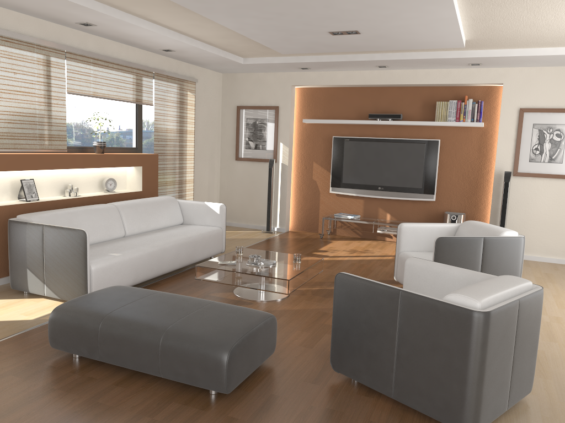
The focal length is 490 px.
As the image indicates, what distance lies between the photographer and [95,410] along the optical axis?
250 cm

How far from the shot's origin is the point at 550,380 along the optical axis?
3037 mm

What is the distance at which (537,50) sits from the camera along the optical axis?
218 inches

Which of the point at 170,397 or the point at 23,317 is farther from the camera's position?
the point at 23,317

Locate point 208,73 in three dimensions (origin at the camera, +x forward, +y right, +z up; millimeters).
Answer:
(7634, -1149, 2157)

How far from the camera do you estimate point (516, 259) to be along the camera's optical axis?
438cm

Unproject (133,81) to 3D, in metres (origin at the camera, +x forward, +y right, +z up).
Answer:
(6.05, -1.84, 1.61)

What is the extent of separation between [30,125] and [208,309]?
3.00m

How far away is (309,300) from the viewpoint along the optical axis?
4429 millimetres

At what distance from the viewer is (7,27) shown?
4.46 metres

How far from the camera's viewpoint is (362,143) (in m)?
7.39

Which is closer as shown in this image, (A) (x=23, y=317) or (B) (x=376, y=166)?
(A) (x=23, y=317)

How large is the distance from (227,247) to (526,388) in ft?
14.5

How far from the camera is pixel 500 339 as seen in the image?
2.37 meters

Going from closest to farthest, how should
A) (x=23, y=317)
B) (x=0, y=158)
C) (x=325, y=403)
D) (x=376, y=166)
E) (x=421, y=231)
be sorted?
(x=325, y=403)
(x=23, y=317)
(x=0, y=158)
(x=421, y=231)
(x=376, y=166)

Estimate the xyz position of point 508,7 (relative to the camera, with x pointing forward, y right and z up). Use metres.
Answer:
(4.05, 1.87, 1.69)

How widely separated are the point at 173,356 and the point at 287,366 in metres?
0.78

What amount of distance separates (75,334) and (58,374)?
242 millimetres

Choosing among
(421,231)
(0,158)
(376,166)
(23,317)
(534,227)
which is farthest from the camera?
(376,166)

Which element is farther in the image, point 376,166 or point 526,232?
point 376,166

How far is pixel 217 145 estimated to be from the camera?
8.07 m

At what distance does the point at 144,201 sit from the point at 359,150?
3.42m

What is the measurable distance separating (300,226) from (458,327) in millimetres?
5744
